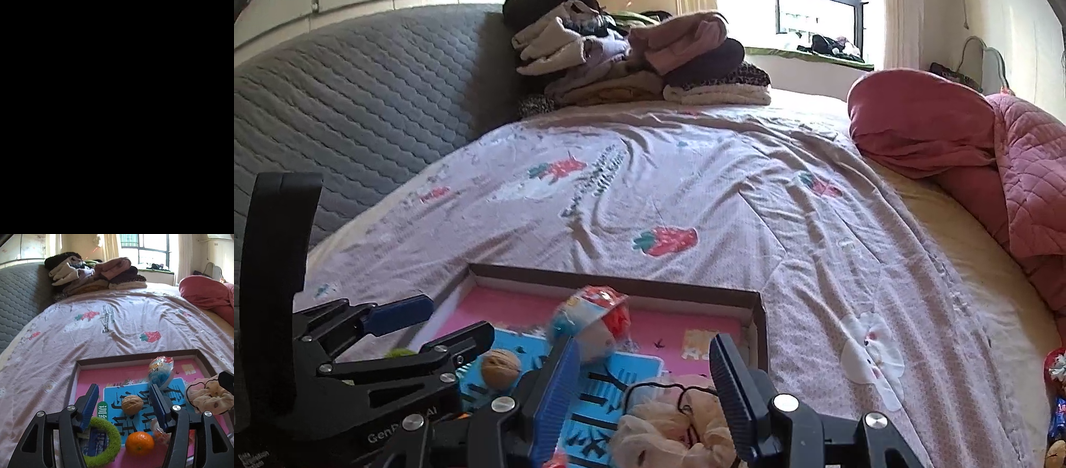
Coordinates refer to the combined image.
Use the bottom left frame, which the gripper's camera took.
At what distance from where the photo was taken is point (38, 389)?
0.20 metres

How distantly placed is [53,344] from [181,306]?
61.9 cm

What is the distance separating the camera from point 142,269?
2.05 meters

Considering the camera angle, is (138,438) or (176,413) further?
(138,438)

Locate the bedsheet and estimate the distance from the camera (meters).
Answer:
[109, 334], 0.342 meters

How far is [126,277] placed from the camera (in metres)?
0.89

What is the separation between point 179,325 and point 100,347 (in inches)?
11.76

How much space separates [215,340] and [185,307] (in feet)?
0.93

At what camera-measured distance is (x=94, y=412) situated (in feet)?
0.57

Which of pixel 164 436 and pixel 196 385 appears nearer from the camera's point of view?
pixel 164 436

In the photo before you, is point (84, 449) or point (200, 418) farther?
point (84, 449)

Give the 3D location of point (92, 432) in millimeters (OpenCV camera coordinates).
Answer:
(-37, 113, 122)

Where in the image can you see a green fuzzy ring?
(112, 437)

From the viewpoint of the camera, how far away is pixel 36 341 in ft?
1.19

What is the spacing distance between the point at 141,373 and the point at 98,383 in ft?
0.31

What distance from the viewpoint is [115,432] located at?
0.11 metres

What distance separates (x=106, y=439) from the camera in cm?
11.3

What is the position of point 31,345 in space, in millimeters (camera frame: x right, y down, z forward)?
(-342, -26, 347)

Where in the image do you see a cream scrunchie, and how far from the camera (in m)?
(211, 399), 0.112 m

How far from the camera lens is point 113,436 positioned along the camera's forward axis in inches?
4.21

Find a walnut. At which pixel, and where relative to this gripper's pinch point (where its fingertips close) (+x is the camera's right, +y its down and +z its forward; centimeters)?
(132, 404), offset (1.4, 3.9, 2.6)

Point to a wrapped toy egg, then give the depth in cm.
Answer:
[160, 374], 16.5 cm

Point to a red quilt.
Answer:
(226, 302)
